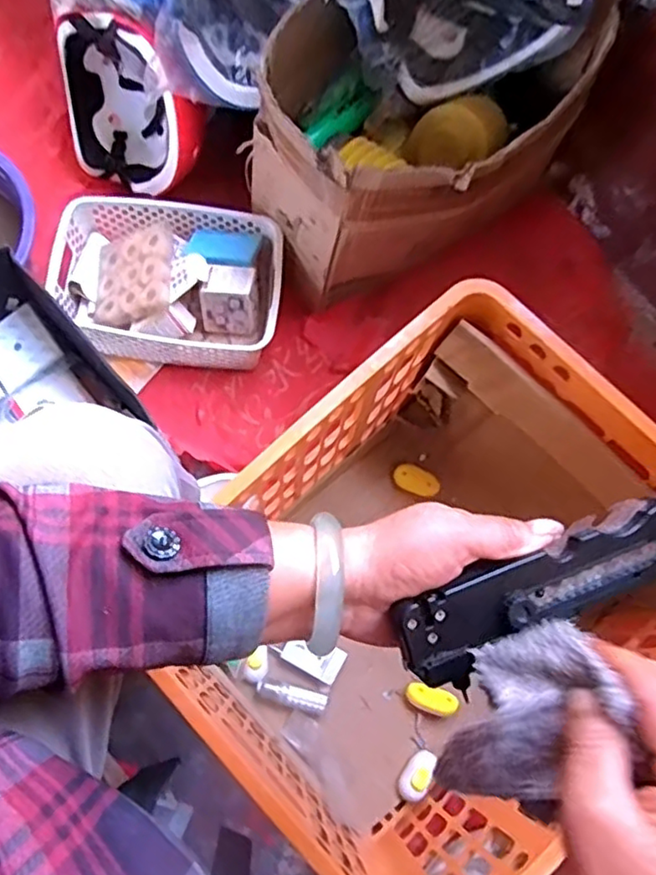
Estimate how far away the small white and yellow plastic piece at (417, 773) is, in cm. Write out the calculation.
Opposite edges: (428, 750), (406, 802)
Real size ≈ 6.7 cm
Apparent size = sqrt((428 - 406)^2 + (802 - 750)^2) = 56 px
Focal length ≈ 620 px
Depth = focal length * real size / apparent size = 620 * 6.7 / 56 = 74.2 cm
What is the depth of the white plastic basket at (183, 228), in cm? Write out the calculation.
Opposite edges: (44, 282), (281, 282)
Real size ≈ 32.2 cm
Apparent size = 281 - 44 = 237 px
Depth = focal length * real size / apparent size = 620 * 32.2 / 237 = 84.2 cm
